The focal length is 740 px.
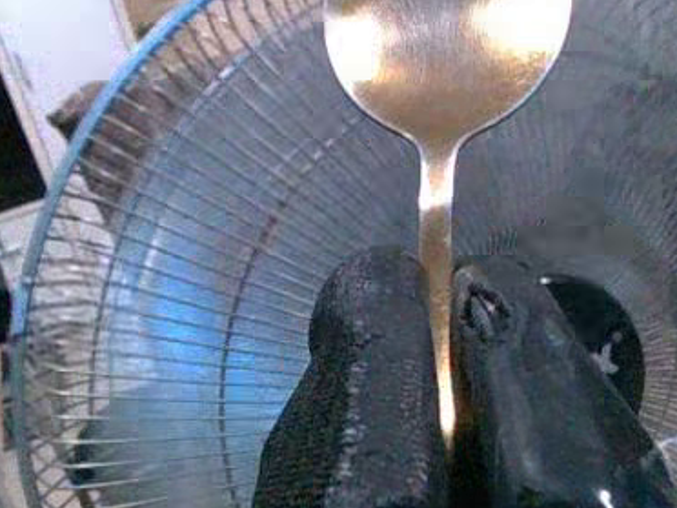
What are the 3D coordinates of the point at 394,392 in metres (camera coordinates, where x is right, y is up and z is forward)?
(0.005, -0.012, 0.066)

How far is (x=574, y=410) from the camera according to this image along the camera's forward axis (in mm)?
62

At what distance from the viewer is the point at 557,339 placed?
70mm

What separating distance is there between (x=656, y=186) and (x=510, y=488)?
0.260 metres

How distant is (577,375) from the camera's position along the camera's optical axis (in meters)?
0.066

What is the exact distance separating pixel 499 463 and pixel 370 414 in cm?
1.2

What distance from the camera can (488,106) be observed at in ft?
0.375

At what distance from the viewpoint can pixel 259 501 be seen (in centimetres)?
6.5

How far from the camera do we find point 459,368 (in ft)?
0.252

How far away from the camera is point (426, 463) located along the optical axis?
2.42 inches

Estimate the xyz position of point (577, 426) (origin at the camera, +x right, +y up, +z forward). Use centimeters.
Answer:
(2.0, -1.4, 6.1)

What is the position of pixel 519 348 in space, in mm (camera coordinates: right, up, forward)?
(17, -9, 70)

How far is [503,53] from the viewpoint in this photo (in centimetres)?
11.4

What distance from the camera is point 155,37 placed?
0.763 ft
